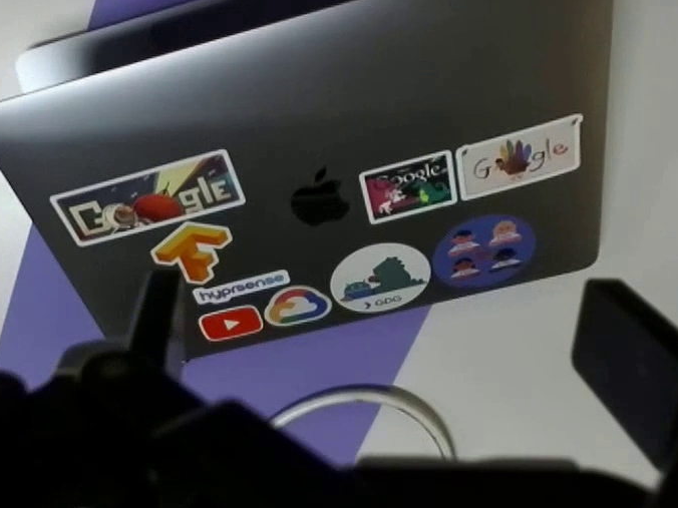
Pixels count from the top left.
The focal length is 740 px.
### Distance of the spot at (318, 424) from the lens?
About 20.1 inches.

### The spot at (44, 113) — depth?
About 13.3 inches.

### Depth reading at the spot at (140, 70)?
About 13.1 inches.

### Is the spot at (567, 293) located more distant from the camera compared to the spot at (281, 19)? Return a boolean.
True

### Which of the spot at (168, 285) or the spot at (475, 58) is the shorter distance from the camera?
The spot at (168, 285).

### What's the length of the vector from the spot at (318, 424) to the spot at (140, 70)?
About 11.0 inches.

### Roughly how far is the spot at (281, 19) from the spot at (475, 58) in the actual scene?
About 3.8 inches.

